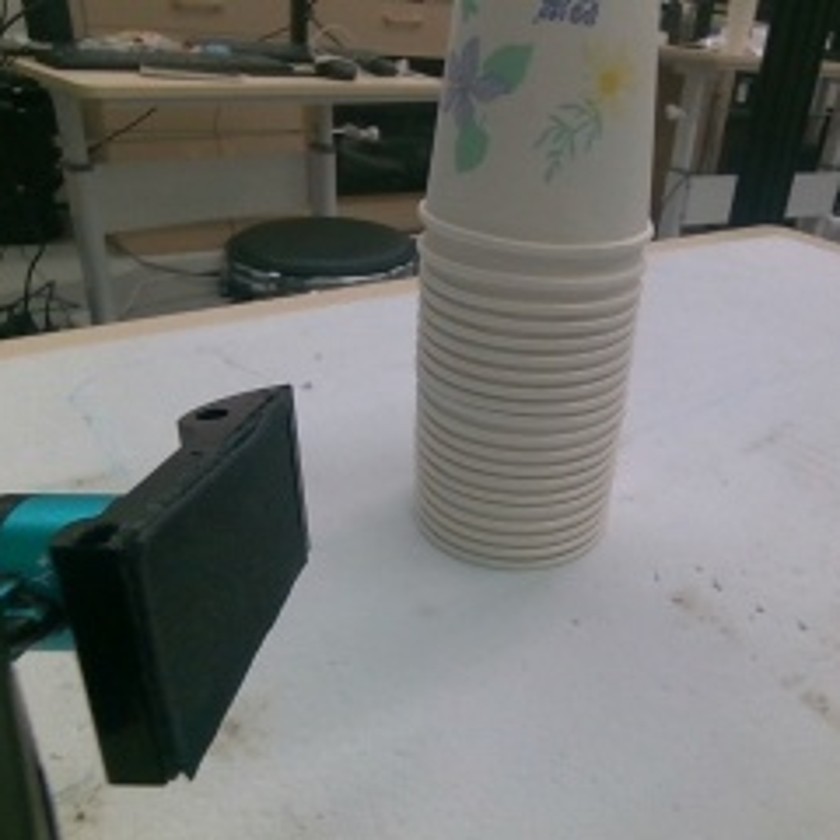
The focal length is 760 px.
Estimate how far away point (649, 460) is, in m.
0.331
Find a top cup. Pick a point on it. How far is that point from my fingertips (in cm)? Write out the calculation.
Where the fingertips would meet: pixel (600, 469), depth: about 11.4 cm
Top cup: pixel (544, 145), depth: about 19.8 cm
Ahead = object depth - fingertip depth = 19.8 - 11.4 = 8.4 cm
Right of the fingertips: about -0.7 cm
Down from the fingertips: about -7.9 cm
Total distance = sqrt(ahead^2 + right^2 + down^2) = sqrt(8.4^2 + (-0.7)^2 + (-7.9)^2) = 11.6 cm
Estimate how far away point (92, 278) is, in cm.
161.3
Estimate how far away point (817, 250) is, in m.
0.691
